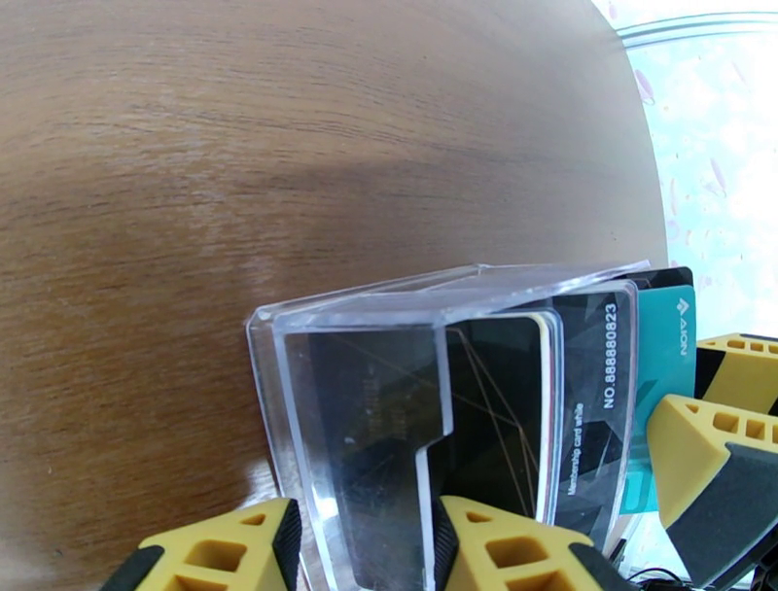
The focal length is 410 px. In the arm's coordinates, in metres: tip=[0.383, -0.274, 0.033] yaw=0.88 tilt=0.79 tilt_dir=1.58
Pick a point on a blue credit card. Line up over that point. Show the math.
Blue credit card: at (665, 308)
Going straight down, the gripper lands at: (379, 507)
Gap right in the image ≈ 0.075 m
Gap up in the image ≈ 0.048 m
Image right, in the arm's axes = (cos(yaw), sin(yaw)) = (cos(0.88), sin(0.88)) = (0.637, 0.771)
Image up, in the arm's axes = (-sin(yaw), cos(yaw)) = (-0.771, 0.637)
Move = gap right * image right + gap up * image up = 0.075 * (0.637, 0.771) + 0.048 * (-0.771, 0.637) = (0.011, 0.088) m
New position = tip + move = (0.383, -0.274) + (0.011, 0.088) = (0.394, -0.186) m
Distance to move = sqrt(0.011^2 + 0.088^2) = 0.089 m
Lined up before the move (within 0.02 m)? 0.089 >= 0.02, so no
